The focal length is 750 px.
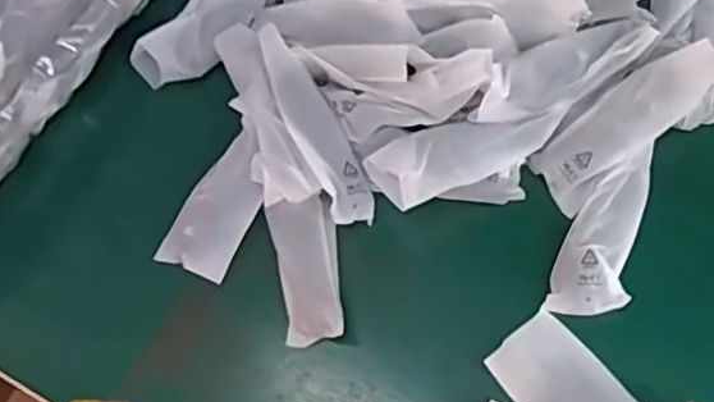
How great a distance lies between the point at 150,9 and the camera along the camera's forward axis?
0.65 metres

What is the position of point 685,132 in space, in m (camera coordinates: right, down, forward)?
(0.251, -0.053, 0.553)

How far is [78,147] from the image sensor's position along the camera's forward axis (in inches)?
26.16

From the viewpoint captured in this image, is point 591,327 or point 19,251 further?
point 19,251

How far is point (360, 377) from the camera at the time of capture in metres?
0.53

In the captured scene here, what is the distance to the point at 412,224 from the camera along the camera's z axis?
57.8 centimetres

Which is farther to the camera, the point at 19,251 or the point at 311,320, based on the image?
the point at 19,251

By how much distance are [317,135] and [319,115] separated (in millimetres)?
16

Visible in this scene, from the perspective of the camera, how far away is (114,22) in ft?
2.05

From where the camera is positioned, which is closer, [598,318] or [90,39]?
[598,318]

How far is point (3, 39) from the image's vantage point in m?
0.54

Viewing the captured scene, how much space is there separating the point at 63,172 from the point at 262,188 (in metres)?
0.20

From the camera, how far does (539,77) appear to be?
537 millimetres

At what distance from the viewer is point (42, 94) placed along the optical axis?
60.6 cm

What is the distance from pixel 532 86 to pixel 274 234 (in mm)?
218

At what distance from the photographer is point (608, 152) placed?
0.53m

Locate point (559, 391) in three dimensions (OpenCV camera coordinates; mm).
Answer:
(137, 128, 485)

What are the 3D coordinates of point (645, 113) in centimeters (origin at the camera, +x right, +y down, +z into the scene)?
(20.4, -6.2, 51.4)

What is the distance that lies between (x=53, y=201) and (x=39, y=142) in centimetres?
5.6

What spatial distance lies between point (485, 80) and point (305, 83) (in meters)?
0.14

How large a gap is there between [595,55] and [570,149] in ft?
0.24
